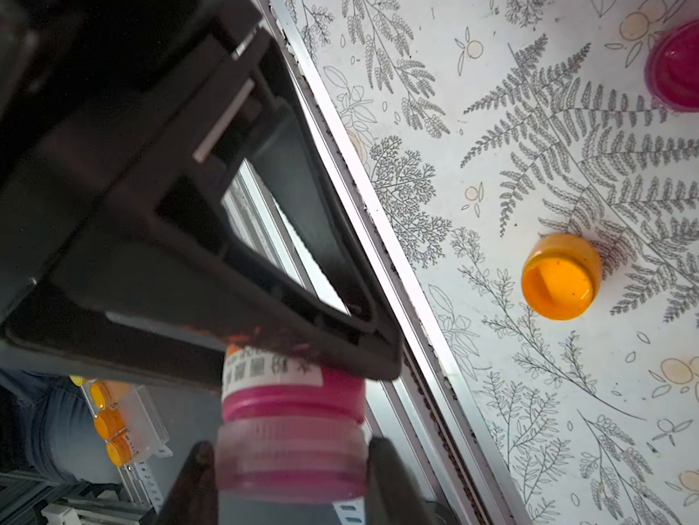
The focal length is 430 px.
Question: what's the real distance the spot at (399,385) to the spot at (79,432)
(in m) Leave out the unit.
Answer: 0.668

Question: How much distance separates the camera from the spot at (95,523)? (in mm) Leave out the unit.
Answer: 747

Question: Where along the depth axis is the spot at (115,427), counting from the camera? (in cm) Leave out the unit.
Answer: 51.9

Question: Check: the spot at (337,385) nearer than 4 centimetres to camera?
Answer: no

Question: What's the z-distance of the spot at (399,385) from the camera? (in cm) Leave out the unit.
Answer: 33.5

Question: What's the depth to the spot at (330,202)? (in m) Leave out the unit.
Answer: 0.104

